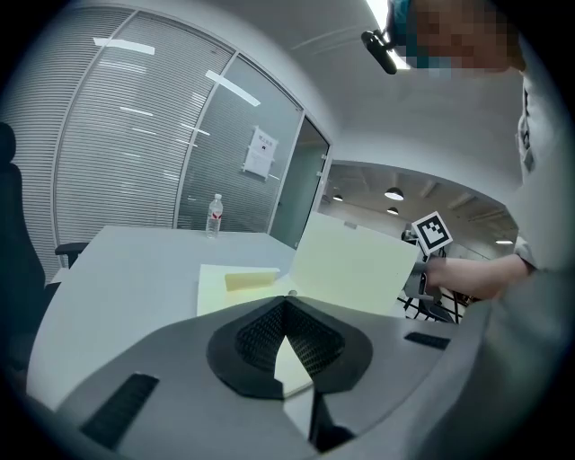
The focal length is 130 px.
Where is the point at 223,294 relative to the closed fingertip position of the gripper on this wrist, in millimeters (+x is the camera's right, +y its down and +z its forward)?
(-132, 74, 137)

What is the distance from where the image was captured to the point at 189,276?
0.328 m

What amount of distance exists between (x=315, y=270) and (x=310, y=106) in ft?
7.142

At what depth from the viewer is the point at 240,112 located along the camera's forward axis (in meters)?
0.976

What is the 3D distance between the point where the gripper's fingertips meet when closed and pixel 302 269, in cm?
34.3

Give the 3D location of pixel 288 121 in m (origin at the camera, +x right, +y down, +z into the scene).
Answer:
(0.047, -1.314, 1.365)

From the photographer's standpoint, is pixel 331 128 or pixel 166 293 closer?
pixel 166 293

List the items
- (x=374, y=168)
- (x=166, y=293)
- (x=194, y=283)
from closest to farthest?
(x=166, y=293) < (x=194, y=283) < (x=374, y=168)

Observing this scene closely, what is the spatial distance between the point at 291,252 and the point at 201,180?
94.1 centimetres

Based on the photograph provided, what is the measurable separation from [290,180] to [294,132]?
30.18 inches

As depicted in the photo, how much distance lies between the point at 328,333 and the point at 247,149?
4.776 feet

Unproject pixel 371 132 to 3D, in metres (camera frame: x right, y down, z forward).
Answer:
(1.477, -1.690, 1.781)

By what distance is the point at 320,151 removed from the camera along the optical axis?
2157 millimetres

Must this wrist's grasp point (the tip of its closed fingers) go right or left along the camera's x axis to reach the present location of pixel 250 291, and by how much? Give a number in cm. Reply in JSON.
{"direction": "left", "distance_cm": 10.7}

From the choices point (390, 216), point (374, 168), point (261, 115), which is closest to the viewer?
point (261, 115)

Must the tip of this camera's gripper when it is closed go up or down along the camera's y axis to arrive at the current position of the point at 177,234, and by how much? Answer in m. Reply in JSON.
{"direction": "up", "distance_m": 0.040}

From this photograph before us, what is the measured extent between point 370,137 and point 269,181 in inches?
76.59

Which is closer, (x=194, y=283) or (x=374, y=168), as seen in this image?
(x=194, y=283)

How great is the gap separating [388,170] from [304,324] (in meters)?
2.554

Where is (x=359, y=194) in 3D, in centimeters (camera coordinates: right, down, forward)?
(255.7, -126.0, 421.1)

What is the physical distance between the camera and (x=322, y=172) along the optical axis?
2.222 metres

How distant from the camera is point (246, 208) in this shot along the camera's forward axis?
4.663ft

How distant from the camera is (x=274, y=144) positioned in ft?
4.430

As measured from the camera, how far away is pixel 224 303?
228 mm

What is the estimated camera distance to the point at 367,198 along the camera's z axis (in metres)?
4.091

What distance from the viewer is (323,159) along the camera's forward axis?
2.194m

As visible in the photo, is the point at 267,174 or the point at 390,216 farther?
the point at 390,216
